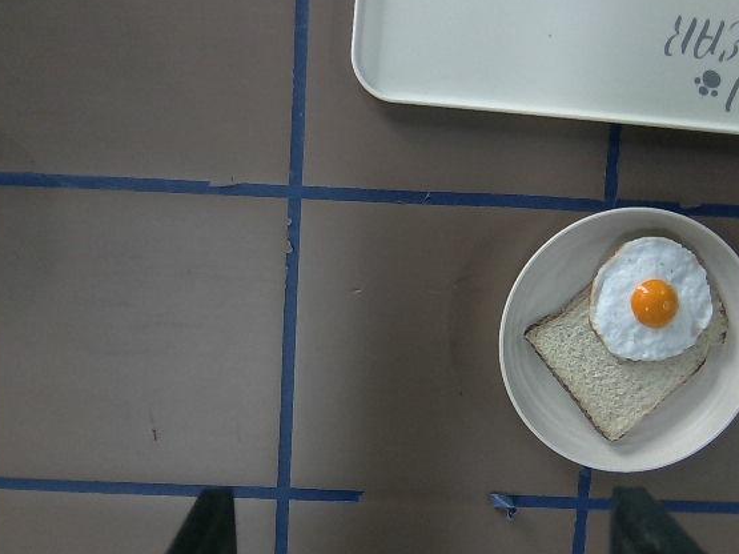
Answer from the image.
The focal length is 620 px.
How far away from the viewer does the surface at column 364, row 171 sit?
Answer: around 18.6 inches
How far away from the viewer does the plate at column 534, row 400 sit?
Answer: around 18.6 inches
How far away from the viewer does the surface at column 494, row 298 sit?
Answer: around 19.0 inches
